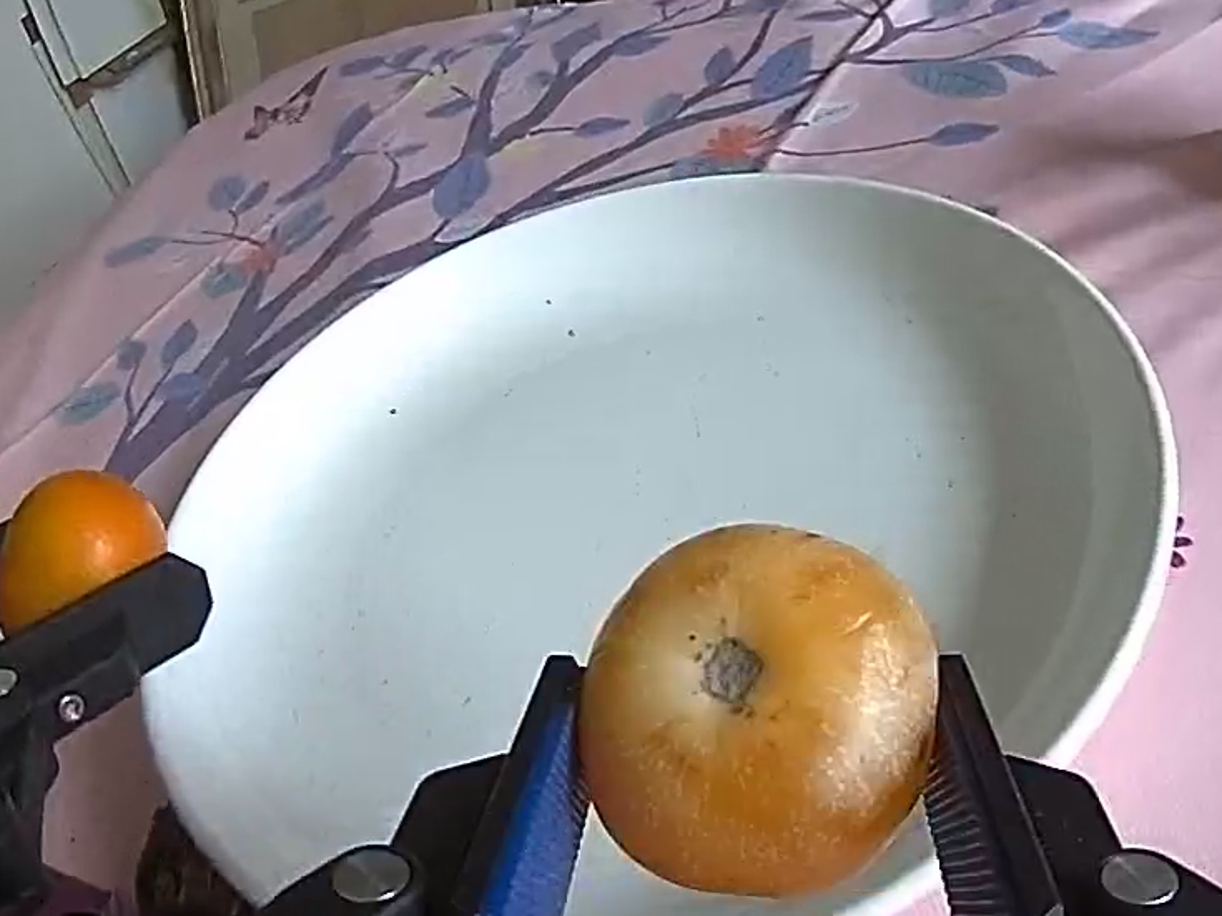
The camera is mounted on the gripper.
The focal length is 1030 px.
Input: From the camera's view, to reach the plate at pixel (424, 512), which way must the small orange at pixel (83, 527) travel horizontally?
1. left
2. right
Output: 2
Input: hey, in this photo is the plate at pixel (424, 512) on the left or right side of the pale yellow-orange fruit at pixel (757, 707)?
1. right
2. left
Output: 2
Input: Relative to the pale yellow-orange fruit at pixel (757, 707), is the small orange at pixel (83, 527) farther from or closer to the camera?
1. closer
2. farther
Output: 2
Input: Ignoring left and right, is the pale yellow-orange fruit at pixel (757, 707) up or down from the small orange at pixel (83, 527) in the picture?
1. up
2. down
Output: 2
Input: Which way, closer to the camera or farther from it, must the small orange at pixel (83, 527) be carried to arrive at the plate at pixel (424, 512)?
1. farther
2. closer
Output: 1
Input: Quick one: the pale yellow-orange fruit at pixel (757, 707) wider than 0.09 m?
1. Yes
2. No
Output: 2
